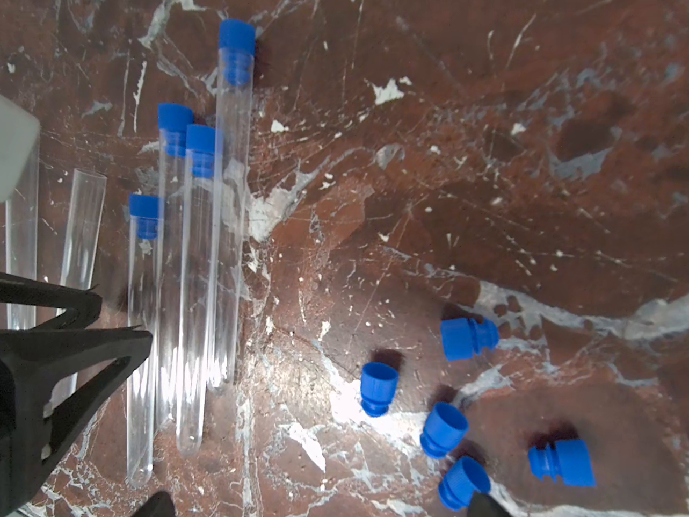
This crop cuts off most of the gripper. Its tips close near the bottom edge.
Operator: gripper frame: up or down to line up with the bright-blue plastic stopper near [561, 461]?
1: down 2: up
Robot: 1: down
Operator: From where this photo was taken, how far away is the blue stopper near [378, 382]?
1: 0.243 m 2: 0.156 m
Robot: 2: 0.156 m
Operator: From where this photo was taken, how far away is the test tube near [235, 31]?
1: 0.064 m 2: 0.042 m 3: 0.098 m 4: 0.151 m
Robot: 4: 0.151 m
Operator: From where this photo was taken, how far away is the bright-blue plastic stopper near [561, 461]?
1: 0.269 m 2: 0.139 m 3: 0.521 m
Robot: 2: 0.139 m
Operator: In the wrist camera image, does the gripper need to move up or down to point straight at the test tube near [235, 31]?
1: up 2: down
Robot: 1: up
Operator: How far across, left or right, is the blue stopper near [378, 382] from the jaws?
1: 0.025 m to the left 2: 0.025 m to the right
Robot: 2: 0.025 m to the right
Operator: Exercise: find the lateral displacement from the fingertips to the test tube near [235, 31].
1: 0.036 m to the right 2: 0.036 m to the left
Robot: 2: 0.036 m to the left
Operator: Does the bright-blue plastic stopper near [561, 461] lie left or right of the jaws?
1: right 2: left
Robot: 1: right
